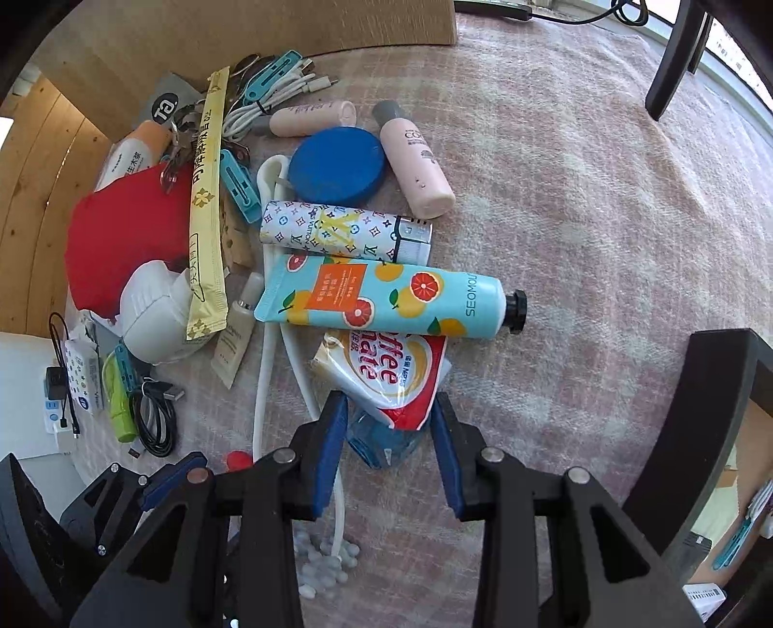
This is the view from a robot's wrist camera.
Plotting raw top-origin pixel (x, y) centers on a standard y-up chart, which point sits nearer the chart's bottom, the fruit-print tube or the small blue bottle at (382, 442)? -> the fruit-print tube
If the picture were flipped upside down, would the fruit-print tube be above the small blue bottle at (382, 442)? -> no
